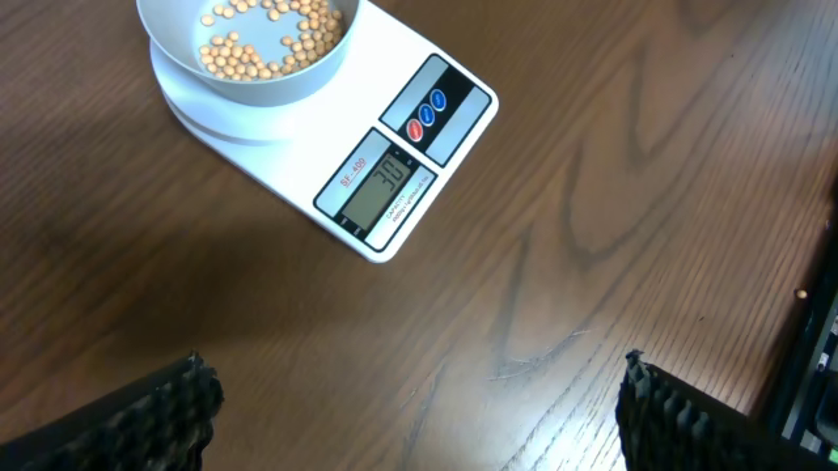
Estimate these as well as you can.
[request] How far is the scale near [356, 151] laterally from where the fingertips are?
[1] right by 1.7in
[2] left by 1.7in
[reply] 2
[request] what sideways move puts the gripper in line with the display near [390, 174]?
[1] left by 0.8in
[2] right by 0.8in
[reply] 1
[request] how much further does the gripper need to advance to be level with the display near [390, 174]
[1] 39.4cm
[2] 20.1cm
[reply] 2
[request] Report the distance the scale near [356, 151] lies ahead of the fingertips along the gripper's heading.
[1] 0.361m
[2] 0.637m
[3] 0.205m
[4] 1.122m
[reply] 3
